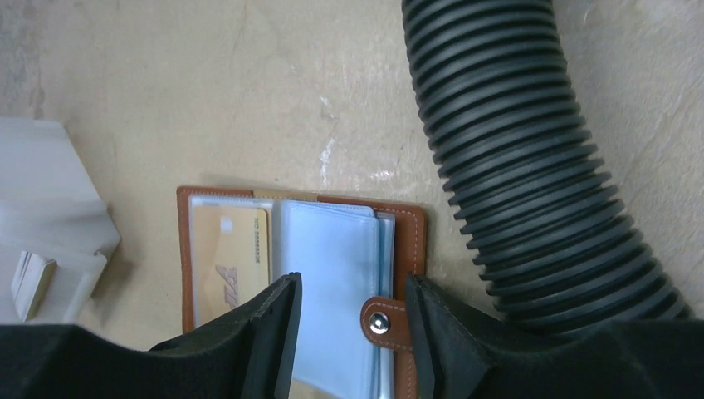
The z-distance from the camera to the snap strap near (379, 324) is 154 mm.
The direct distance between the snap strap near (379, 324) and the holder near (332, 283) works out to 31 mm.
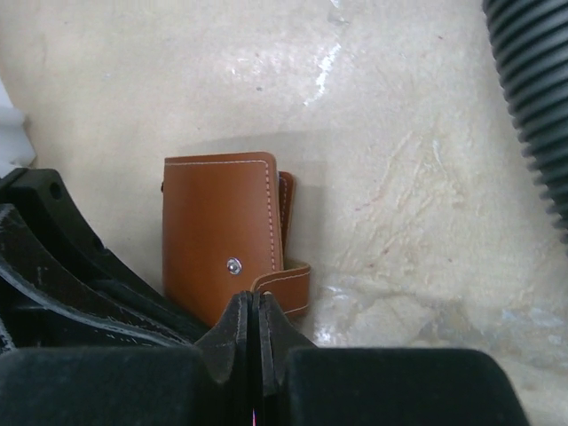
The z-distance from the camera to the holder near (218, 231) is 183 mm.
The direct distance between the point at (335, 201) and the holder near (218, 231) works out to 57 mm.
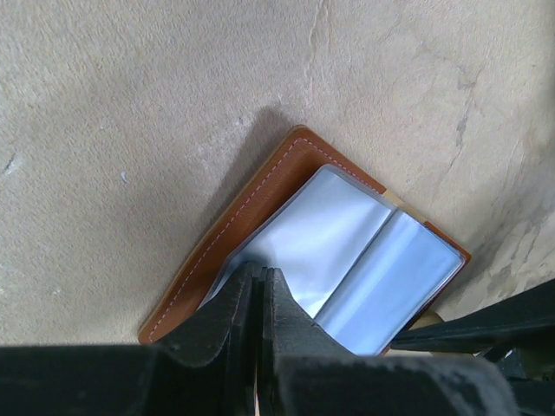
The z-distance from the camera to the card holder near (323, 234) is 158 mm.
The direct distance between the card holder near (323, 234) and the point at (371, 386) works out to 128 mm.
